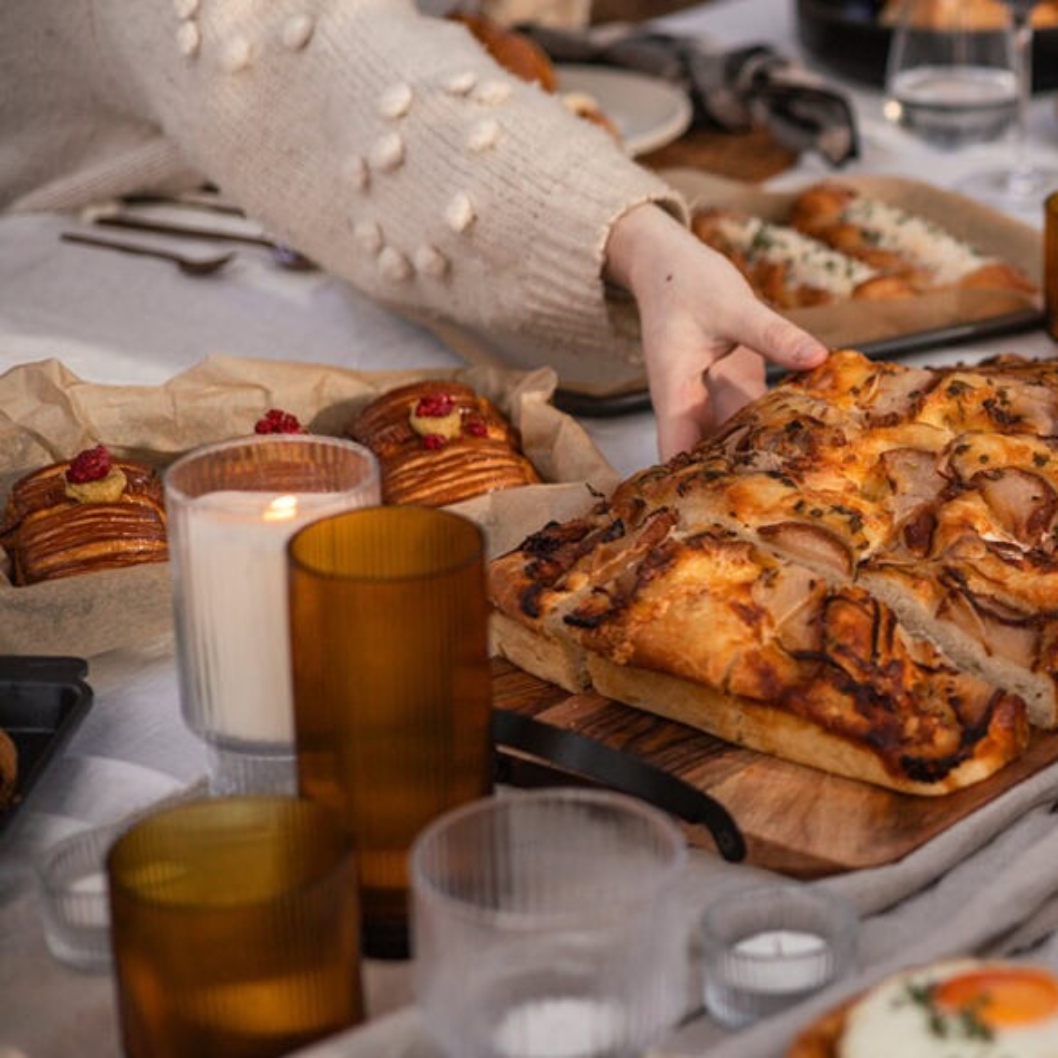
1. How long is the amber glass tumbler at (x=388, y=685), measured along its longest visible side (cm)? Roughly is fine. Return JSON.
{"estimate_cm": 16}
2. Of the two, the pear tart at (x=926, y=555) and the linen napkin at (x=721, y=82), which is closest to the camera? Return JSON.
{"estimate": "pear tart"}
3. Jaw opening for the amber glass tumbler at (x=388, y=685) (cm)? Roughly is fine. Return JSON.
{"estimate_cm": 7}
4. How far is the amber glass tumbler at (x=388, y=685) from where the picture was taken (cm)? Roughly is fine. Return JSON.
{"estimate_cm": 115}
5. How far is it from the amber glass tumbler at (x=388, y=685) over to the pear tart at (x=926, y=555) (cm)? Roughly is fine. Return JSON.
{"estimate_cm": 32}
